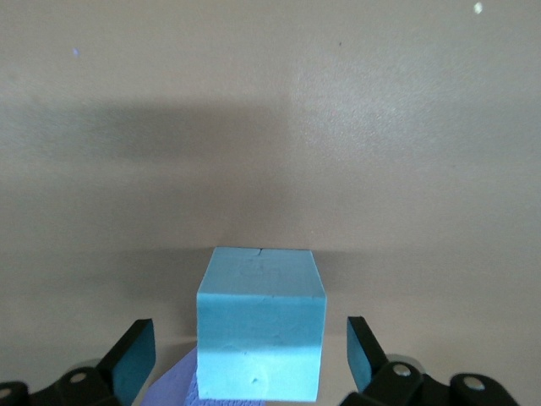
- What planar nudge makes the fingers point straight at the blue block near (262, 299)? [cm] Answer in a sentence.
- To line the gripper up with the blue block near (262, 299), it should move 0.6 cm to the right and 1.7 cm up.
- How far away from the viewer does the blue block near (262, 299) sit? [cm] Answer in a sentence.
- In this image, the depth of the blue block near (262, 299) is roughly 15.1 cm.
